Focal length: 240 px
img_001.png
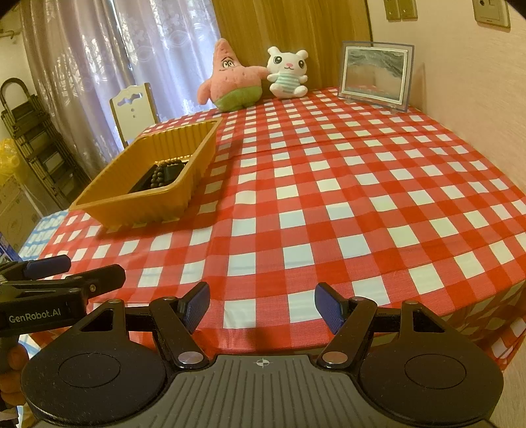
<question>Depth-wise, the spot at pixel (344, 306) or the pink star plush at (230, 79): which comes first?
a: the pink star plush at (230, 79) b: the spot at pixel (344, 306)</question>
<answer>b</answer>
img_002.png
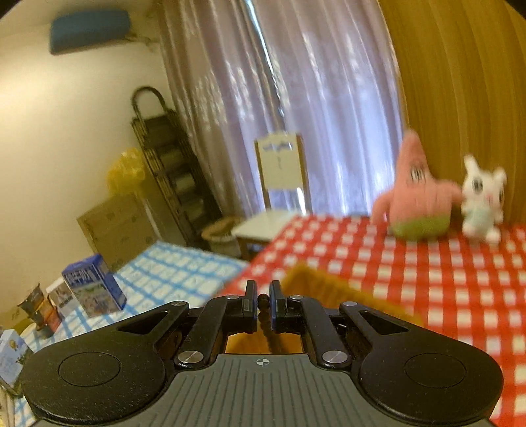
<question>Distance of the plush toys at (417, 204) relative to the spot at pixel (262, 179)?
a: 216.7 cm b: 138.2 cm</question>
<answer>b</answer>
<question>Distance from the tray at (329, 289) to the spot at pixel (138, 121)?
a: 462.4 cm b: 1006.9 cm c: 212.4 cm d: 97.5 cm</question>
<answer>c</answer>
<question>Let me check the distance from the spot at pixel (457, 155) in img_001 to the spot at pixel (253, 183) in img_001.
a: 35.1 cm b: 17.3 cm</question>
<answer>a</answer>
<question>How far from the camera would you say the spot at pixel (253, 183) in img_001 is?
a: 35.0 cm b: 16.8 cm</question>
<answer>a</answer>
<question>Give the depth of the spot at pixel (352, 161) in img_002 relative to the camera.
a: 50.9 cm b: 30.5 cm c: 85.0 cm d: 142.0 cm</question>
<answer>d</answer>
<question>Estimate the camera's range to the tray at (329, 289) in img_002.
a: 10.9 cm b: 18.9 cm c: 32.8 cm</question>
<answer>c</answer>
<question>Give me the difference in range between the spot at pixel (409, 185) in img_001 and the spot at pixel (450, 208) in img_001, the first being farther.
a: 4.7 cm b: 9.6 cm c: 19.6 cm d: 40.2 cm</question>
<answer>a</answer>
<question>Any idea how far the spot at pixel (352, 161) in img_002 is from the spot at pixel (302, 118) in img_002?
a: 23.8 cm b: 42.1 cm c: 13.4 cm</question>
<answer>b</answer>
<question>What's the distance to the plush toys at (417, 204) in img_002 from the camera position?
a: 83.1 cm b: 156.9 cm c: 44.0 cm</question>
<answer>c</answer>
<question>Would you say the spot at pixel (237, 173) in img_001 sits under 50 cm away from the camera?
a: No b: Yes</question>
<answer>b</answer>
